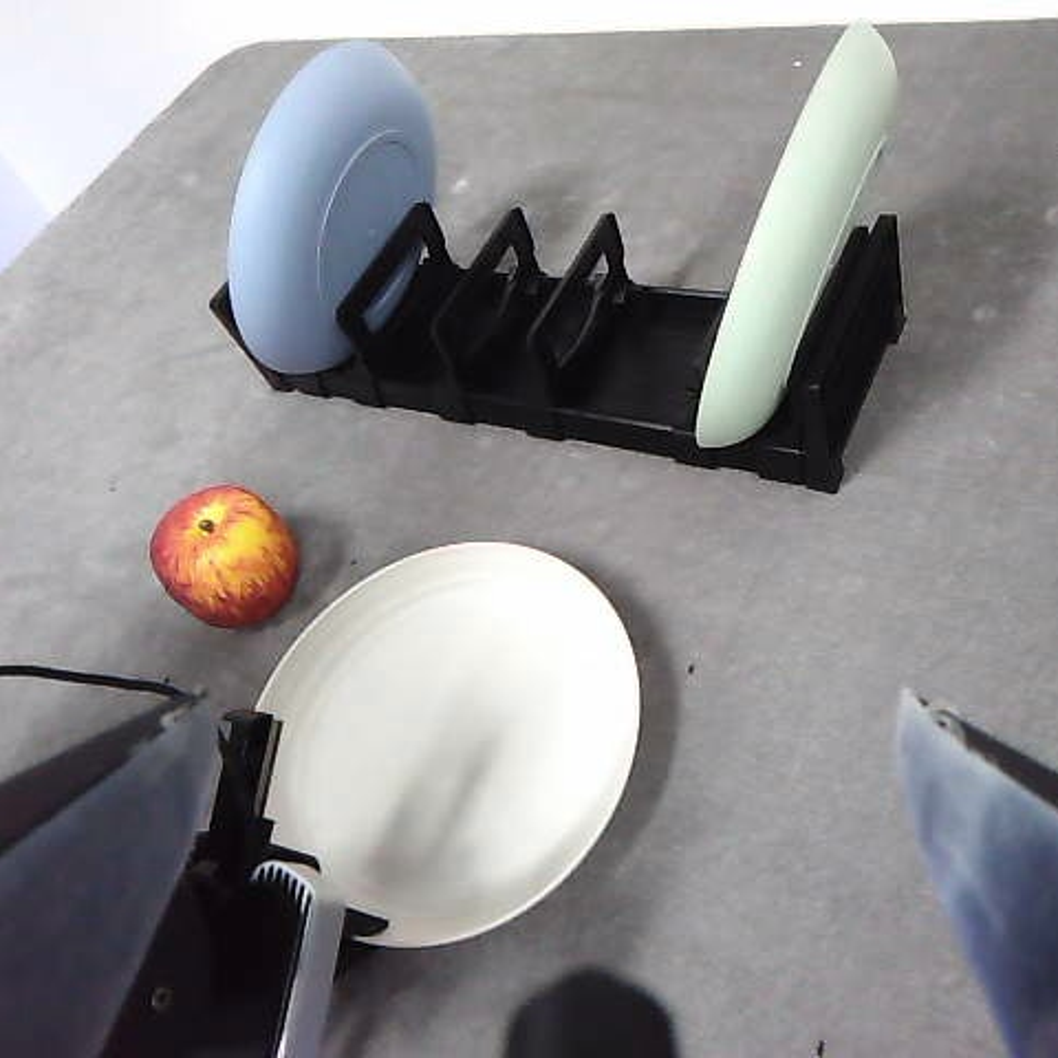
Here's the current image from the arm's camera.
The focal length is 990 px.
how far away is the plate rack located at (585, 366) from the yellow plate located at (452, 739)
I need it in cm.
23.8
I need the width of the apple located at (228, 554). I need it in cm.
8.0
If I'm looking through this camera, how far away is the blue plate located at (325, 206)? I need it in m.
0.529
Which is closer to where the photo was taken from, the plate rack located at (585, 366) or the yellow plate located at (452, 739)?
yellow plate
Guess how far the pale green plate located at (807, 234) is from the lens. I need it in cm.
38.1
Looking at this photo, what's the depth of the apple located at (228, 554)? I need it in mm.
522
